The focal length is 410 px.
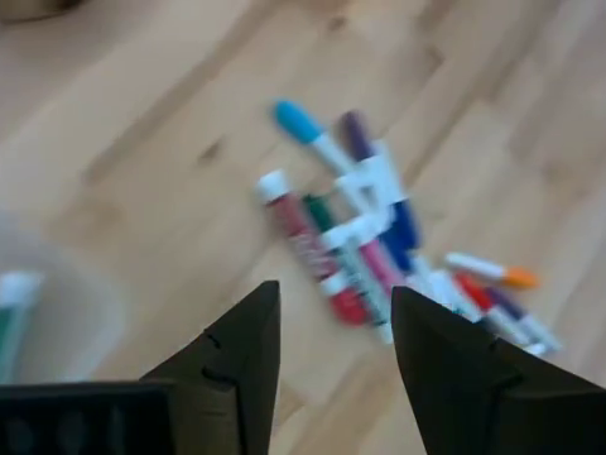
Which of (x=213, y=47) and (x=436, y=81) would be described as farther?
(x=436, y=81)

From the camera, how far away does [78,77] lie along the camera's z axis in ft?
0.82

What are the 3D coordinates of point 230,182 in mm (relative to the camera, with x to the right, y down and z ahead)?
(-48, -30, 271)

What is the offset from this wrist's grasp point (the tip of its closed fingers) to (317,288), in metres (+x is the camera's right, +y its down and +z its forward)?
(-0.001, 0.022, 0.170)

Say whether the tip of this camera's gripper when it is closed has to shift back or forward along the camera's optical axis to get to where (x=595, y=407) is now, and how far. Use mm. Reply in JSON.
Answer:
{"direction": "back", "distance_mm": 67}

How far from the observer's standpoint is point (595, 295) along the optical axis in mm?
352

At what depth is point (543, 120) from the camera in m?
0.36

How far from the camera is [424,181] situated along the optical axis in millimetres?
314

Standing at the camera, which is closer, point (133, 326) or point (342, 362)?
point (133, 326)

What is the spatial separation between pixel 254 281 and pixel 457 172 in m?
0.18

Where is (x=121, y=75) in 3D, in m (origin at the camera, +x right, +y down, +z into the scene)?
(-0.115, -0.096, 0.258)

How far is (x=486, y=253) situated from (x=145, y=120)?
26.9 cm

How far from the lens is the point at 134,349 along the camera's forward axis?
0.24m

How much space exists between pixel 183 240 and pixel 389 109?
180 mm

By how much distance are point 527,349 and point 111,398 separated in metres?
0.35

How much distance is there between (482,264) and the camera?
316 millimetres

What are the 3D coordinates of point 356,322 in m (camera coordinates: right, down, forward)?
(0.036, 0.065, 0.278)

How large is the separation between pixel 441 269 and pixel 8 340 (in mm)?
279

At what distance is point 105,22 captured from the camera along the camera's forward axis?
25.8 centimetres

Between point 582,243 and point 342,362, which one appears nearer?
point 342,362

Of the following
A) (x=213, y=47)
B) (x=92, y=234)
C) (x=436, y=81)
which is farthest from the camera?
(x=436, y=81)

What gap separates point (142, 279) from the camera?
0.25 metres

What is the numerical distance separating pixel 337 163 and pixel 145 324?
0.16m

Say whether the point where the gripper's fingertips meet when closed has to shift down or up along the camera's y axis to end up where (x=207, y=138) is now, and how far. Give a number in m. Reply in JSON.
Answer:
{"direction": "up", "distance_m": 0.079}

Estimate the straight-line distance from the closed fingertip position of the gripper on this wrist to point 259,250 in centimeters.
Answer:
16.7

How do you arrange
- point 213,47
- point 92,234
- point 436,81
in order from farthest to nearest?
point 436,81 > point 213,47 > point 92,234

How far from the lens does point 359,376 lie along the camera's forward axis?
28.2cm
